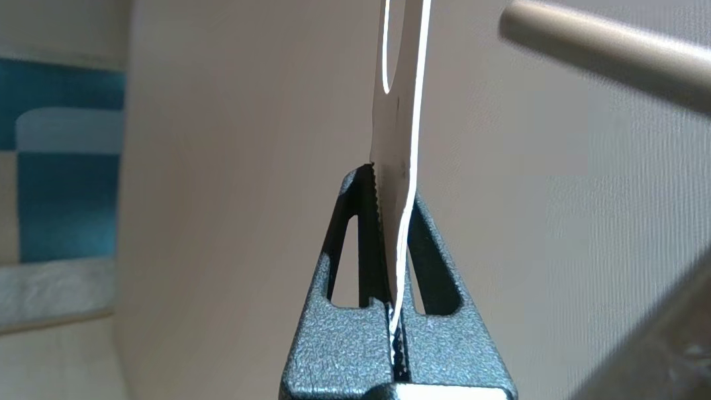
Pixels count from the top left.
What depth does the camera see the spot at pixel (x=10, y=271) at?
112.2 cm
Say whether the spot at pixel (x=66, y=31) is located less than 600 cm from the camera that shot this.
yes
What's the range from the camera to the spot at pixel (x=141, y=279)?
81.7 cm
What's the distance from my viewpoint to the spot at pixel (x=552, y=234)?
20.9 cm
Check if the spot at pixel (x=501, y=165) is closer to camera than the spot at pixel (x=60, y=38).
yes
